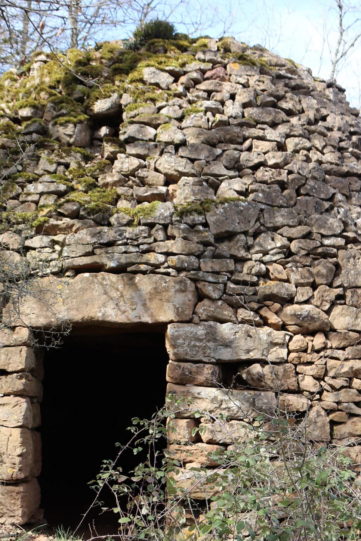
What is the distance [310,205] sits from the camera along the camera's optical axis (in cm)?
547

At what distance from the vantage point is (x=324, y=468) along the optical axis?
3361 millimetres

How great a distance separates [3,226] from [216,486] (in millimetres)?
2665

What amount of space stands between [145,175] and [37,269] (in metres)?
1.10

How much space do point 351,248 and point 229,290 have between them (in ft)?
3.55

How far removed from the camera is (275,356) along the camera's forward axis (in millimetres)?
5024

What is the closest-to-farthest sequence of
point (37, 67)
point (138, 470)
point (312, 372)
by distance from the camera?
point (138, 470)
point (312, 372)
point (37, 67)

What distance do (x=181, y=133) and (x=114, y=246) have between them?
1.06 metres

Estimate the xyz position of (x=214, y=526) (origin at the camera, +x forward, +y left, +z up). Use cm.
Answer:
(347, -18, -133)

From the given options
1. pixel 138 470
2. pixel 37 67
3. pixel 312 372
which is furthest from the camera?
pixel 37 67

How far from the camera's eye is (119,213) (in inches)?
206

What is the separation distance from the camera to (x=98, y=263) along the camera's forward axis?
5.11m

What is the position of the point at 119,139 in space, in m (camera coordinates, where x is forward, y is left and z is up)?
(5.60, 0.49, 1.06)

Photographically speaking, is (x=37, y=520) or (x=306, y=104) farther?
(x=306, y=104)

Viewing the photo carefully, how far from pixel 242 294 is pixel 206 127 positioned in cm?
140

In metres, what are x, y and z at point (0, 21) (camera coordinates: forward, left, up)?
(7.25, 1.87, 2.58)

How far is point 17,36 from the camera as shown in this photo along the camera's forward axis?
667 cm

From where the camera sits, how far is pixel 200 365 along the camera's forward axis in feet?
16.1

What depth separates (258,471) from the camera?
11.9 ft

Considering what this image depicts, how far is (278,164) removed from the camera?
5512 mm

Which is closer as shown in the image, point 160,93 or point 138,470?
point 138,470

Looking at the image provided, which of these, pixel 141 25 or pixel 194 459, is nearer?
pixel 194 459

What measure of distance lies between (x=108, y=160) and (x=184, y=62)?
107 cm
